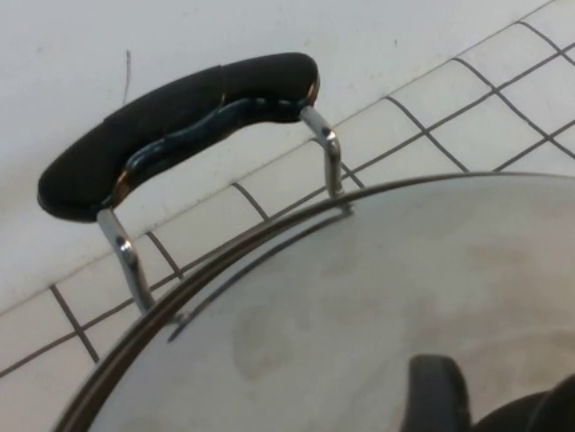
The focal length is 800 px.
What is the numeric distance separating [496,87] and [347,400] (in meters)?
0.351

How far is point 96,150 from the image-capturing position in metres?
0.231

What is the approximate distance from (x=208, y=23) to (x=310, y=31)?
0.060 m

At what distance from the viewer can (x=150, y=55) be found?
35.6cm

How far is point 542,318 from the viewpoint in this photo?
0.159m

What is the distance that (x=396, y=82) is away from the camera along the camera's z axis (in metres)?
0.465

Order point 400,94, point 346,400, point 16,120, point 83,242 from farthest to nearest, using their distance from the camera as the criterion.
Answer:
point 400,94 → point 83,242 → point 16,120 → point 346,400

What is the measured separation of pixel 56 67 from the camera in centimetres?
33.4

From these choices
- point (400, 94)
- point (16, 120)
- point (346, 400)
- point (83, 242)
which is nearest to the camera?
point (346, 400)

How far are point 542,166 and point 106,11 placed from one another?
9.30 inches

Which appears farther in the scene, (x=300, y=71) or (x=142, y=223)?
(x=142, y=223)

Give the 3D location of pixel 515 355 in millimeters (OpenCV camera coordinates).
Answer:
(44, 27, 153)

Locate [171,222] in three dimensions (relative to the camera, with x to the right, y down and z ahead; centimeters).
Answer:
(-6.1, 0.3, 42.8)

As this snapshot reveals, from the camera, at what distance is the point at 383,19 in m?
0.425

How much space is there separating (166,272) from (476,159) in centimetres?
17.6

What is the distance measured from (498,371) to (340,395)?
30 millimetres

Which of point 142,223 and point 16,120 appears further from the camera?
point 142,223

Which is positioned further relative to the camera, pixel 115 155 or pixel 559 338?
pixel 115 155

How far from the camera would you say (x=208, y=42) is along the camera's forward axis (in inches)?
14.55

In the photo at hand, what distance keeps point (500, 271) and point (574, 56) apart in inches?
13.75

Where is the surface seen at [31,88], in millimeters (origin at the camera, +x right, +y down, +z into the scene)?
(-103, -52, 334)

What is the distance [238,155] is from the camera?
0.428 m

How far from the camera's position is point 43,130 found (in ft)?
1.149
